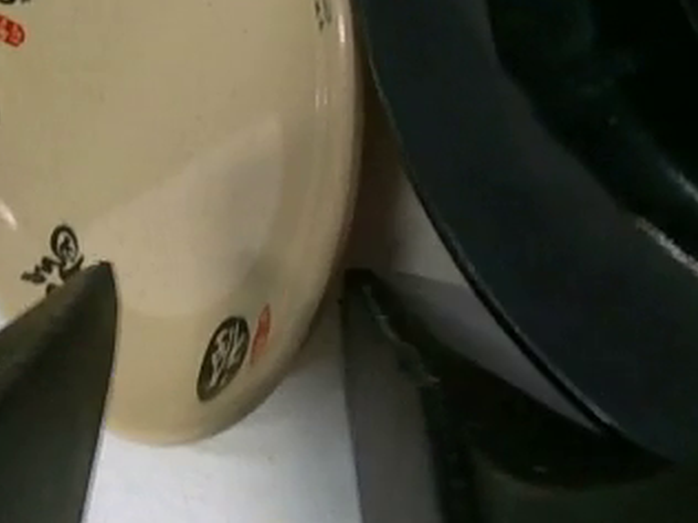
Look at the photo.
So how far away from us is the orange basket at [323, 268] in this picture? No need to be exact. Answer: I can't tell, because I don't see any orange basket.
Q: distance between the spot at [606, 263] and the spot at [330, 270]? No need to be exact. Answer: It's about 5 cm.
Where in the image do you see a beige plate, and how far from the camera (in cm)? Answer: [144, 76], 18 cm
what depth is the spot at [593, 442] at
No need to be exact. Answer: 9 cm or so.
